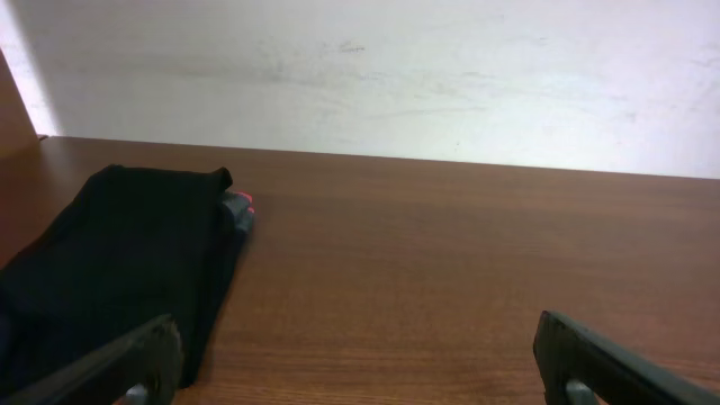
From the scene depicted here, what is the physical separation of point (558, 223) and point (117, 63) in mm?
692

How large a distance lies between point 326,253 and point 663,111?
0.576 m

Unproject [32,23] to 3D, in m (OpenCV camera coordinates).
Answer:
(-0.498, -0.271, 0.547)

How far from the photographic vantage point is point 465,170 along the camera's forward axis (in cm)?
59.5

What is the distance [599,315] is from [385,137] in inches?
15.47

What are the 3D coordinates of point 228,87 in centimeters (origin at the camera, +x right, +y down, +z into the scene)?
(-21.2, -18.4, 58.0)

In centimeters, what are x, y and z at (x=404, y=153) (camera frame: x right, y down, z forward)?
(7.2, -8.4, 62.4)

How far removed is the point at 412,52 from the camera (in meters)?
0.544

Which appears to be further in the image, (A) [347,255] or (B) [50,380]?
(A) [347,255]

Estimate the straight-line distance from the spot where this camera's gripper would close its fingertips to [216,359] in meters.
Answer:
0.227

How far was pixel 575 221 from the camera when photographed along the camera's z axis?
47.9 cm

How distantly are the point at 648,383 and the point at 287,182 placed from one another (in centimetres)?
49.8

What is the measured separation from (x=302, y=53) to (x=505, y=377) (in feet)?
1.620

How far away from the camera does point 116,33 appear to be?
548 mm

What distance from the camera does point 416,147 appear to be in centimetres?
61.7

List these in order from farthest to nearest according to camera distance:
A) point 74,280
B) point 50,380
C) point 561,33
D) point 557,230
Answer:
point 561,33, point 557,230, point 74,280, point 50,380

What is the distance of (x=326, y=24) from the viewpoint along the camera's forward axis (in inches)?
20.85

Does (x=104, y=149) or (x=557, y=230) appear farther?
(x=104, y=149)

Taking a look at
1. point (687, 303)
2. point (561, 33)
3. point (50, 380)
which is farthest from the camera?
point (561, 33)

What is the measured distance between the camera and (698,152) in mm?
597

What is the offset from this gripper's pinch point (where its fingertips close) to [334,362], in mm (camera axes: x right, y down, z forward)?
(-20, 89, 184)

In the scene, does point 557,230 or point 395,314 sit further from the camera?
point 557,230

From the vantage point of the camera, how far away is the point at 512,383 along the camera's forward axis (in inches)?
10.67

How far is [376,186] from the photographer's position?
0.533 meters

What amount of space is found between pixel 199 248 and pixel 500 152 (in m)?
0.490

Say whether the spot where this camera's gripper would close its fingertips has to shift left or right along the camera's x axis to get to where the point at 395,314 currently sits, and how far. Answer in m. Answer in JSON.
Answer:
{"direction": "right", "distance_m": 0.031}

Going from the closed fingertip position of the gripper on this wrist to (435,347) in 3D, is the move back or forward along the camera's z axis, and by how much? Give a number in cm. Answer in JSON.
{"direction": "forward", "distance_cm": 20.1}
